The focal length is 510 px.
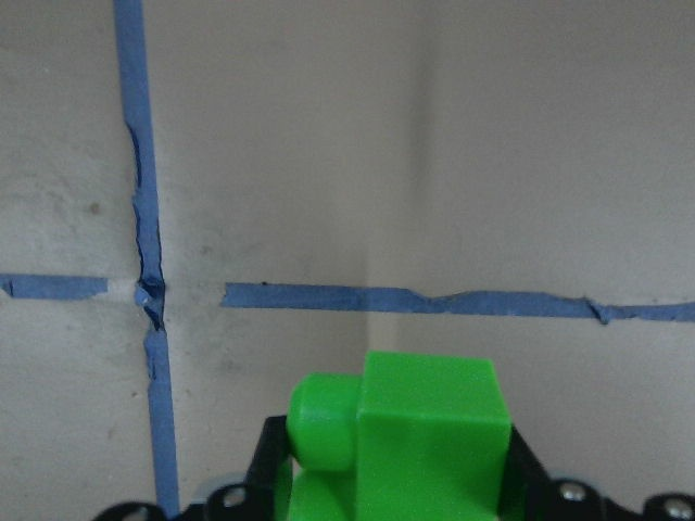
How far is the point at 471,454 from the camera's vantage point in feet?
0.407

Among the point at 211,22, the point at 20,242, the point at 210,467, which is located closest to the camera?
the point at 211,22

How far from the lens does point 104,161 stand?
186mm

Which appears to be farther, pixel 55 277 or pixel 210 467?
pixel 210 467

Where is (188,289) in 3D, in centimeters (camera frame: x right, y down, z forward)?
(-6.4, 1.1, 19.9)

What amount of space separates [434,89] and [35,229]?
0.159 m

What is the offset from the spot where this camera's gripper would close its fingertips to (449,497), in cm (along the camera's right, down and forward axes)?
(1.4, 0.3, -3.1)

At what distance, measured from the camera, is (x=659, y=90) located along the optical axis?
177 millimetres

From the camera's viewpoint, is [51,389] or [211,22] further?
[51,389]

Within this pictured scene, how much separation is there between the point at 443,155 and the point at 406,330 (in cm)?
7.0

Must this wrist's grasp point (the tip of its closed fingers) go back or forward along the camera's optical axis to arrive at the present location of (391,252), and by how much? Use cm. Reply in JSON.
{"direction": "forward", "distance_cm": 3.4}

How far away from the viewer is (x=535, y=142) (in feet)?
0.599

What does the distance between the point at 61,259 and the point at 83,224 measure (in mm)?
18

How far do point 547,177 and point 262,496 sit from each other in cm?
14.4

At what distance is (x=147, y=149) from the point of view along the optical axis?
0.185 metres

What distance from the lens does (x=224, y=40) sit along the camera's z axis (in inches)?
6.86

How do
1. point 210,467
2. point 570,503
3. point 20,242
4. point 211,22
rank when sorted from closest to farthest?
point 570,503
point 211,22
point 20,242
point 210,467

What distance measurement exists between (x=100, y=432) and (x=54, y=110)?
133mm

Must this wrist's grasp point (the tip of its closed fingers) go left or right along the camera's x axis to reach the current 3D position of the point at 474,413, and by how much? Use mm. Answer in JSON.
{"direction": "right", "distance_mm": 19}

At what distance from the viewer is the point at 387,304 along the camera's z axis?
0.200 metres

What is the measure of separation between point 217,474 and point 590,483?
16.4 centimetres

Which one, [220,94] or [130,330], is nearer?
[220,94]

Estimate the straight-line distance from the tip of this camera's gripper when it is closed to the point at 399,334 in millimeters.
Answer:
52

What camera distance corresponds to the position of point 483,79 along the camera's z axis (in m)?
0.177

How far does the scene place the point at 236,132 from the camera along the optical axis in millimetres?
183

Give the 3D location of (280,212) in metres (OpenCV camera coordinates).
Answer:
(-0.026, -0.018, 0.191)

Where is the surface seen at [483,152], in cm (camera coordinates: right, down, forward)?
(4.9, -3.9, 18.4)
